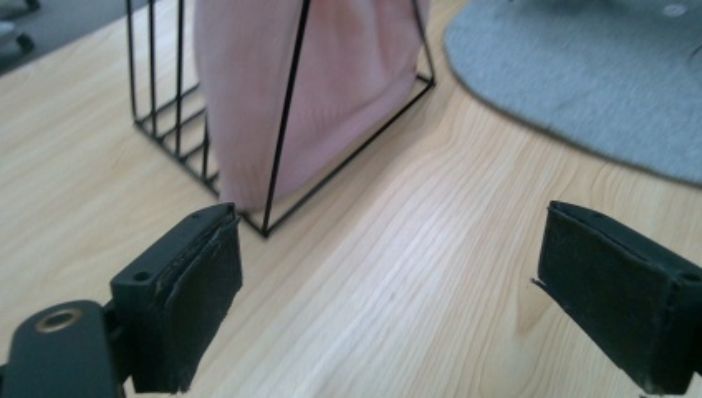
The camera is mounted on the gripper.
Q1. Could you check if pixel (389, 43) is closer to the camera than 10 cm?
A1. nope

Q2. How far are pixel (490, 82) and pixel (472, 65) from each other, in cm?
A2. around 2.5 cm

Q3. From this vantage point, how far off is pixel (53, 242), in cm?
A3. around 22.8 cm

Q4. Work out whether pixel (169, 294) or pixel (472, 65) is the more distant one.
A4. pixel (472, 65)

